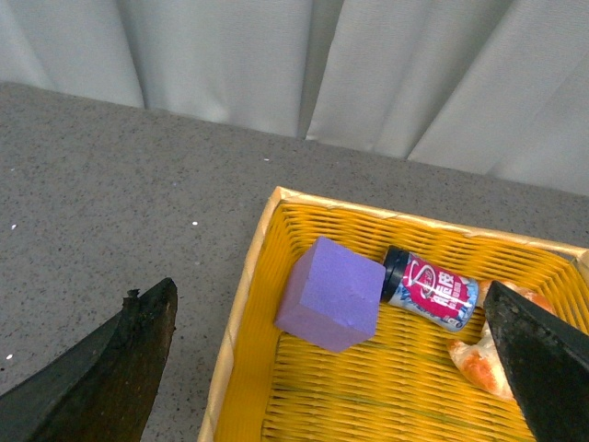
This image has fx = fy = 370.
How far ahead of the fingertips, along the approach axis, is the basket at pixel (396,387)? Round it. 4 in.
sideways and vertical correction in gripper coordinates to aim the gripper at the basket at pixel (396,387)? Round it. Right 3 in / down 7 in.
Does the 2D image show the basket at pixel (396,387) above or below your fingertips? Below.
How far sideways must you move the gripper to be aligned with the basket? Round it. Right 3 in.
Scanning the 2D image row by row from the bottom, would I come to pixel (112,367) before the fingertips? Yes.
